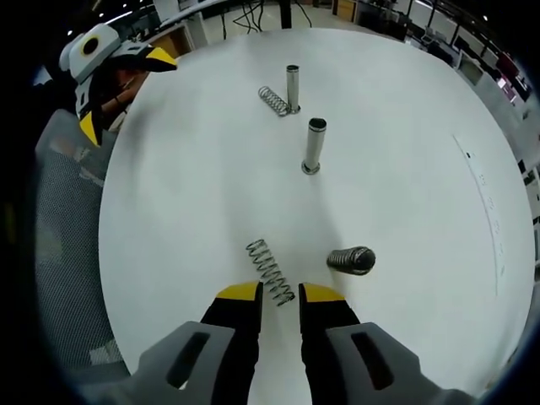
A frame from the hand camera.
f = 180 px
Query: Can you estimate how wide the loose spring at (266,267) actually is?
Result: Somewhere near 17 mm.
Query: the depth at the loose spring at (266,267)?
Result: Around 134 mm.
